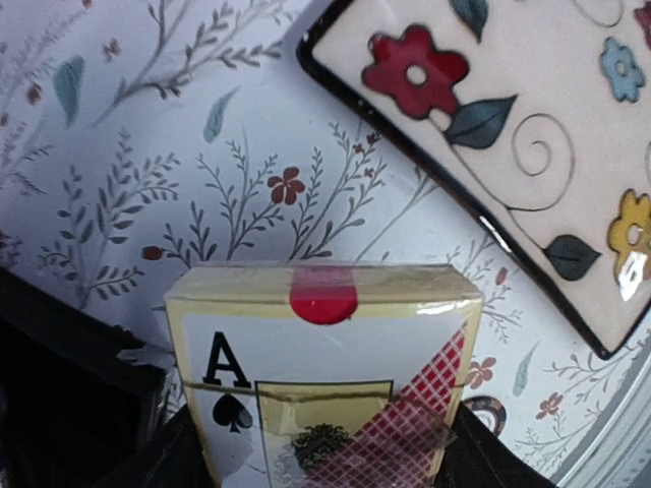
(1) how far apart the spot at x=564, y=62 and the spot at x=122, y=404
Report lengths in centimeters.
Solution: around 25.1 cm
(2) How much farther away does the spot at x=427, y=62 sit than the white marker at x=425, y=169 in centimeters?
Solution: I don't see any white marker in this image.
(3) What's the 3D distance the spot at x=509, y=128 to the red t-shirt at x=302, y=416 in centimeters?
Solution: No red t-shirt in view, so I can't say.
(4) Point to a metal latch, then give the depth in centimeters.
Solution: This image doesn't seem to have a metal latch in it.
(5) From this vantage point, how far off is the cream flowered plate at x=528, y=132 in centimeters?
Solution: around 12.0 cm
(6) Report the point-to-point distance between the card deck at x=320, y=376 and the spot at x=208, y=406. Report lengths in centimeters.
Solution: around 2.7 cm
